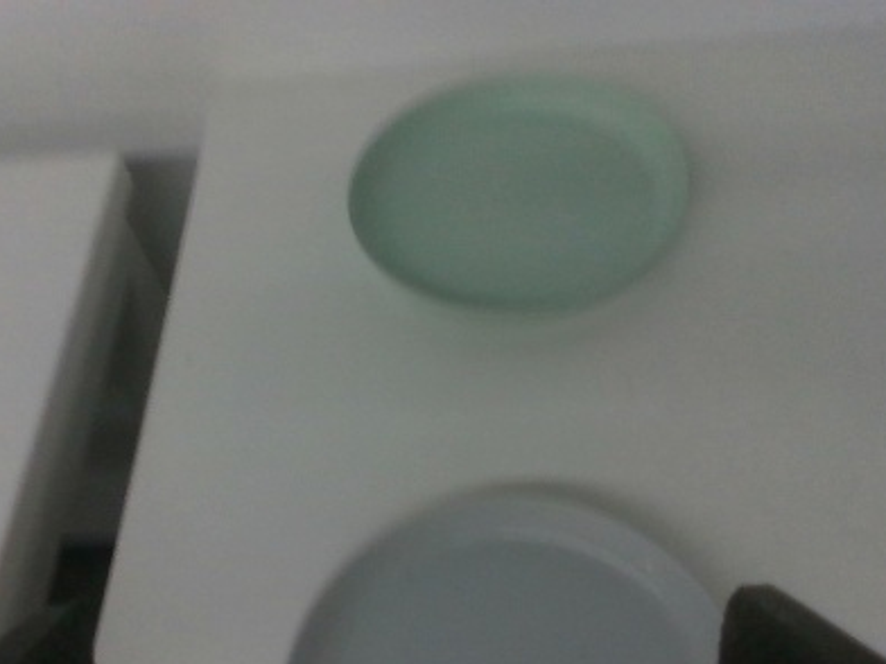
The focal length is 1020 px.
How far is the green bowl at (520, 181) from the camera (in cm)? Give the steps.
True size ≈ 17.9 cm
Edge pixels: (349, 194), (685, 194)
Size in pixels = 685 - 349 = 336 px
Depth = focal length · true size / size in pixels = 1020 · 17.9 / 336 = 54.3 cm
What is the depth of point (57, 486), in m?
0.534
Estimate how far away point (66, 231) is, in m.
0.604
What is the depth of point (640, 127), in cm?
56.4
